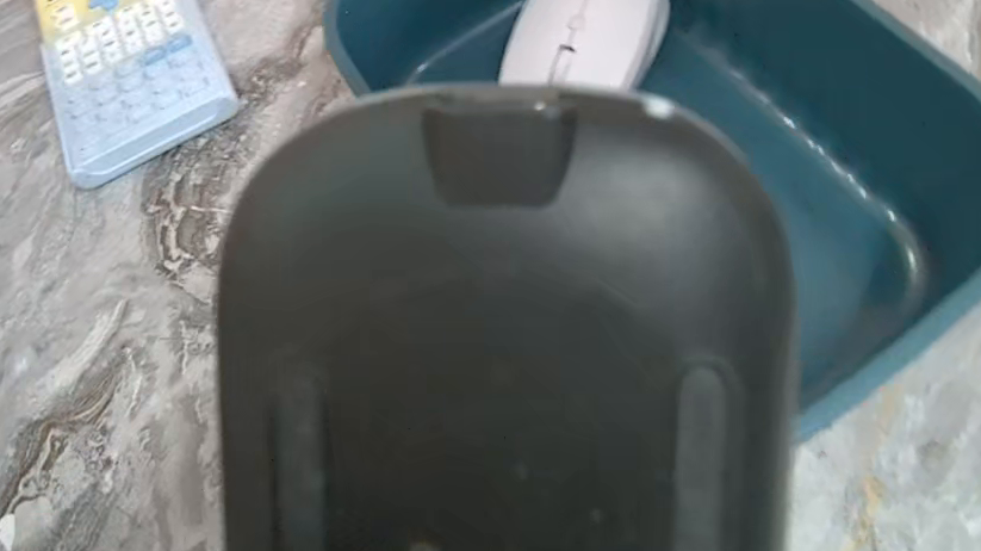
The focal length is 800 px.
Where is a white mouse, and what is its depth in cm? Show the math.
Pixel: (584, 14)
Endpoints: (519, 12), (666, 21)
Size in the image = √((666 − 519)² + (21 − 12)²) = 147 px
Real size ≈ 6.4 cm
Distance = focal length × real size ÷ size in the image = 800 × 6.4 ÷ 147 = 34.8 cm
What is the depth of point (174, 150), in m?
0.375
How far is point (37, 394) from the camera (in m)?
0.315
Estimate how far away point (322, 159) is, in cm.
6.2
